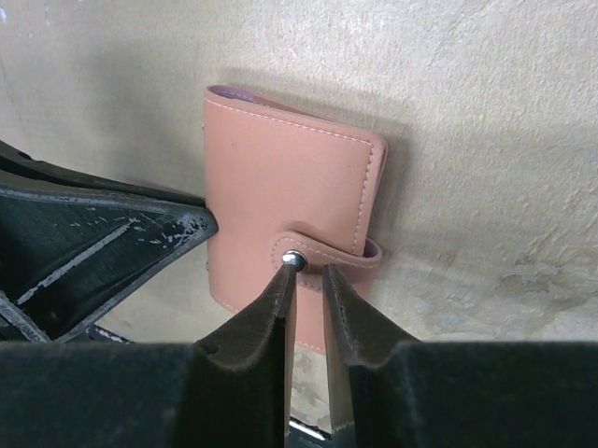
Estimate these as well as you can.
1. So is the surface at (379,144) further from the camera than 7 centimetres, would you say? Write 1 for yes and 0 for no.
1
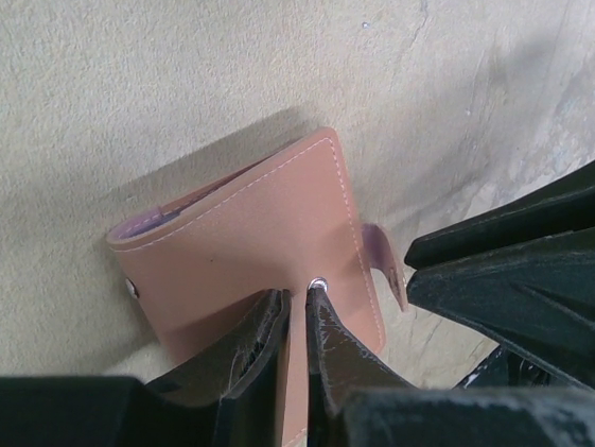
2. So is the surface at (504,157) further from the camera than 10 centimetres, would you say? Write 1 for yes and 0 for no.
1
